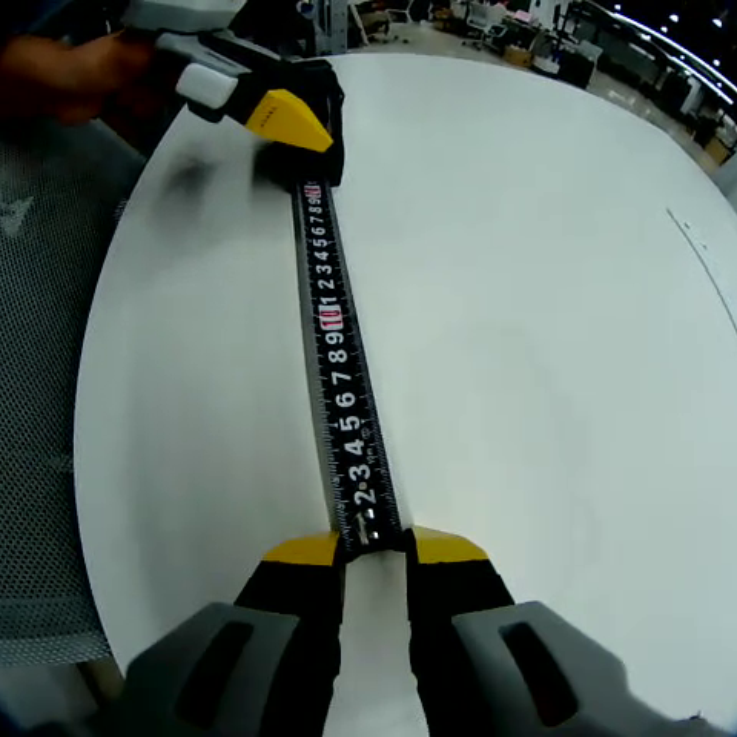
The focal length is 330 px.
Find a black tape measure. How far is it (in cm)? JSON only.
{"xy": [355, 459], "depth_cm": 12.5}
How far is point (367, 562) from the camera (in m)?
0.124
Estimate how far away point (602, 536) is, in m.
0.124
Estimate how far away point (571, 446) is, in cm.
14.1
